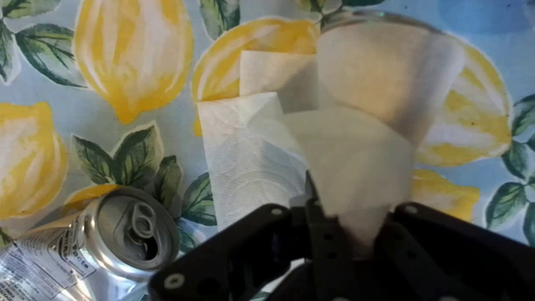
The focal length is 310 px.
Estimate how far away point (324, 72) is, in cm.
16.2
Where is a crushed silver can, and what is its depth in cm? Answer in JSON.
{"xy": [88, 257], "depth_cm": 15.4}
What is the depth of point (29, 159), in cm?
20.1
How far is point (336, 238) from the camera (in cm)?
9.7
